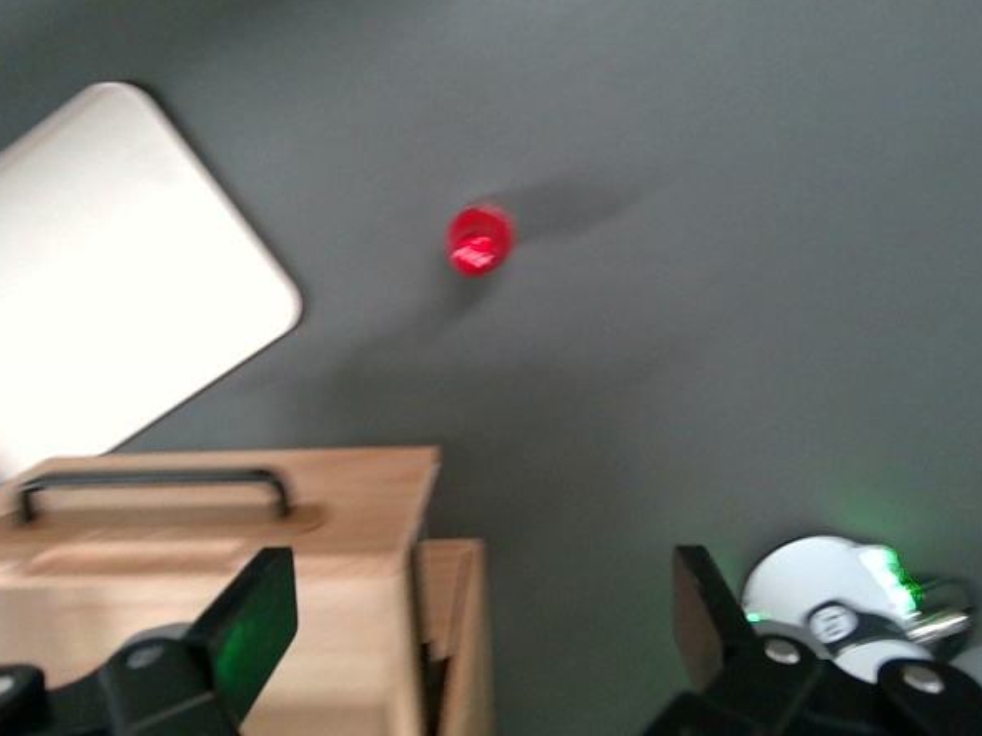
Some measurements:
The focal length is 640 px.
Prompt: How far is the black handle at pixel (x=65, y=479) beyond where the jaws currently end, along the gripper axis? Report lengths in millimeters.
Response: about 245 mm

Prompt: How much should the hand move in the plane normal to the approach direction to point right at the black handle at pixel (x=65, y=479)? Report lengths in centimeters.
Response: left 28 cm and down 7 cm

